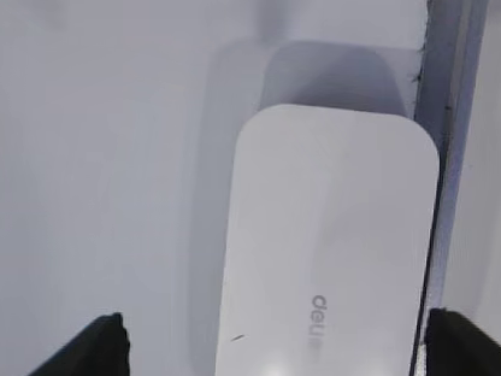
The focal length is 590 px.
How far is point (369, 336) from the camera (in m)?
0.196
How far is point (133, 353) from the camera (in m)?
0.237
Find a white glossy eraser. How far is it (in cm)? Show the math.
Pixel: (331, 203)
Opposite edges: (223, 291), (417, 314)
Size in pixels = √((417 - 223)² + (314 - 291)²) = 195 px
Physical size ≈ 6.4 cm
Depth = focal length × physical size / size in pixels = 590 × 6.4 / 195 = 19.4 cm
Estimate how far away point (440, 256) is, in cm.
21.8
